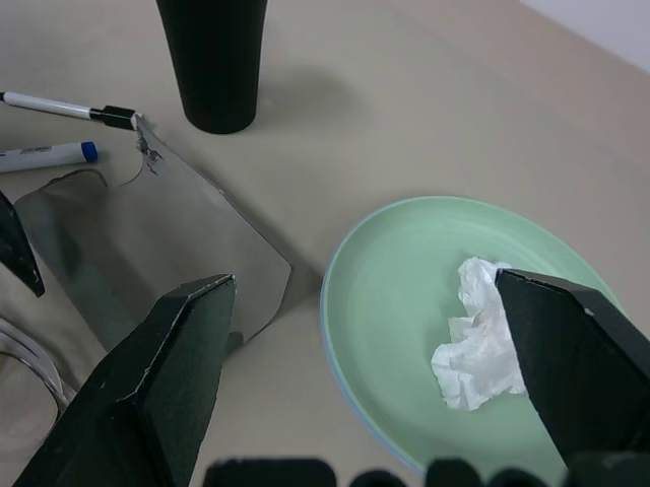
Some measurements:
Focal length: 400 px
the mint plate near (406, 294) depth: 26 cm
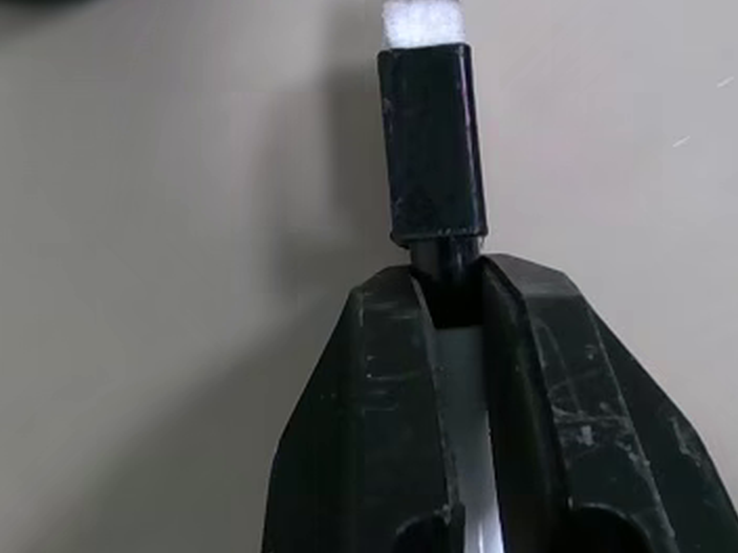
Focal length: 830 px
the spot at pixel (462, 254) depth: 10 cm
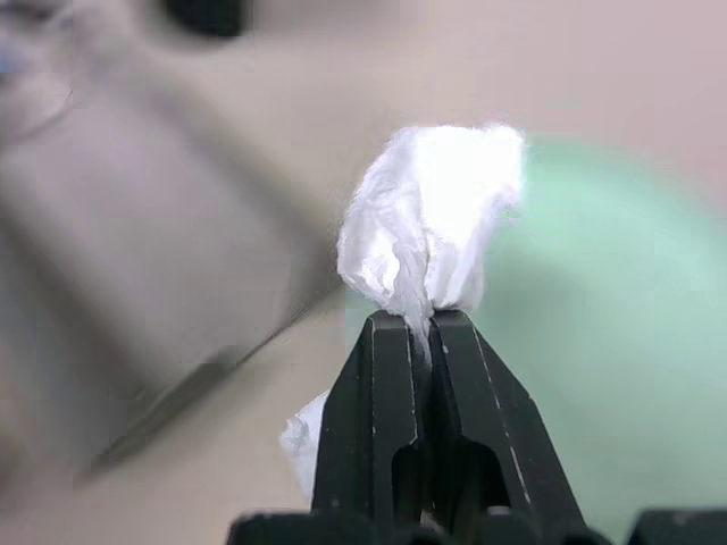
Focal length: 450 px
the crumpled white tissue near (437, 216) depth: 10 cm
